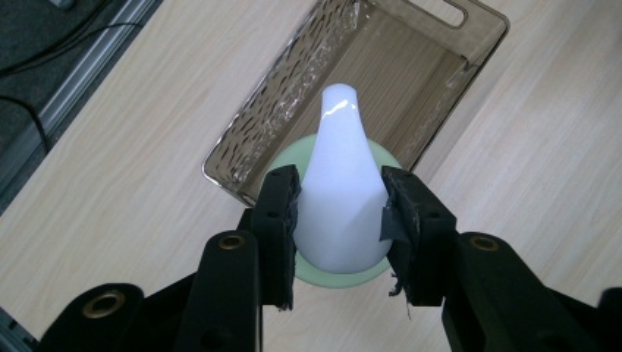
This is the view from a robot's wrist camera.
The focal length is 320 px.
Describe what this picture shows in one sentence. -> A black two-fingered gripper holds a smooth white object with a tapered end above a pale green round item, beside a see-through brownish basket on a light wood-grain table.
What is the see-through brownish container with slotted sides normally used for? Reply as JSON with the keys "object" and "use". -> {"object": "basket", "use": "holding and organising small items"}
please estimate depth for the bin near 440,44
(in m) A rough figure will do. -> 0.35
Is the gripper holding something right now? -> Yes, a smooth white object.
